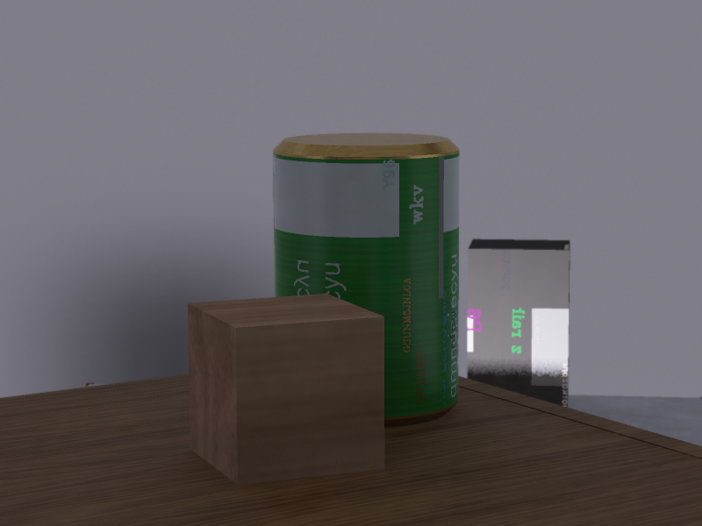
Please report the distance between the lens and the can @ <379, 250>. Answer: ~0.698 m.
which is deeper pixel <456, 362> or the block @ <286, 387> Answer: Pixel <456, 362>.
checking depth order, pixel <399, 287> or pixel <471, 277> nearer the camera? Answer: Pixel <399, 287>.
How far away from the viewer does pixel <99, 422> sit? Answer: ~0.722 m.
Report the depth value at pixel <283, 213>. Answer: ~0.715 m.
So how far away from us is pixel <239, 353> in this picture? Answer: ~0.624 m.
Does pixel <55, 485> fall at a range of less than 0.3 m from the camera? Yes or no? Answer: No.
